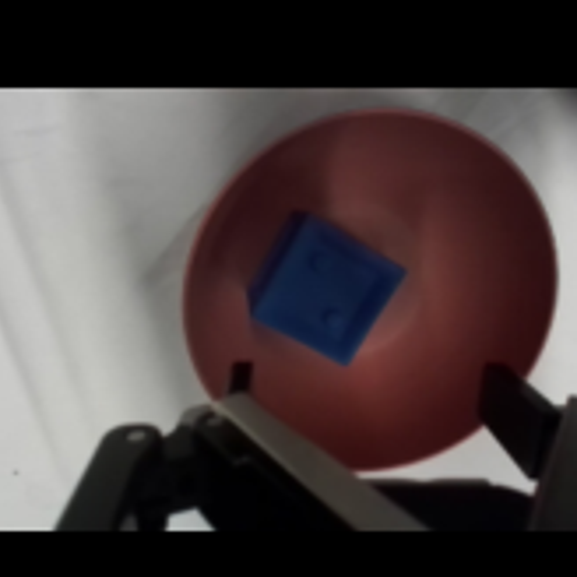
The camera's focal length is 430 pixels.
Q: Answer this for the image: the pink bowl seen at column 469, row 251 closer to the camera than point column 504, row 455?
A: Yep
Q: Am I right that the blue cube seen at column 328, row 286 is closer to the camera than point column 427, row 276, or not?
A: Yep
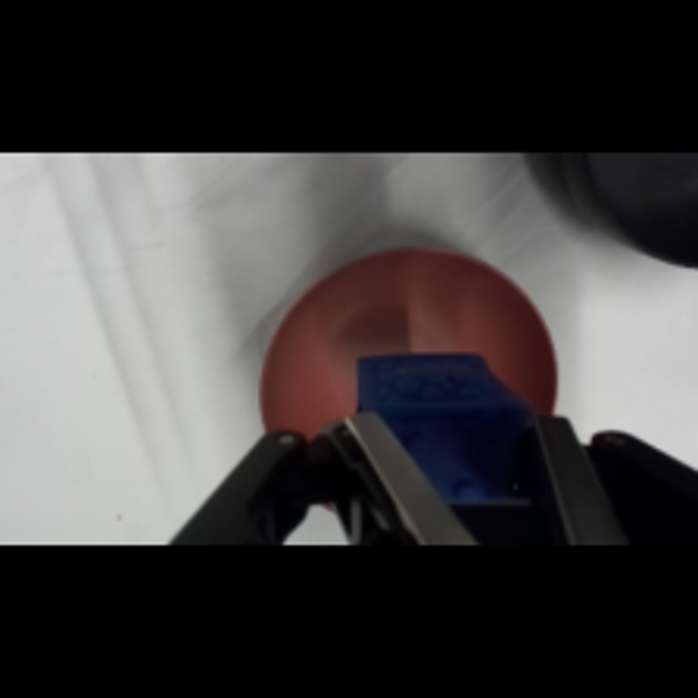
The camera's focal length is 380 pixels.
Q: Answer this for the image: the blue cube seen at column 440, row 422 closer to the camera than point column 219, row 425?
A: Yep
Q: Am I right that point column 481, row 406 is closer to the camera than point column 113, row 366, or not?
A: Yep
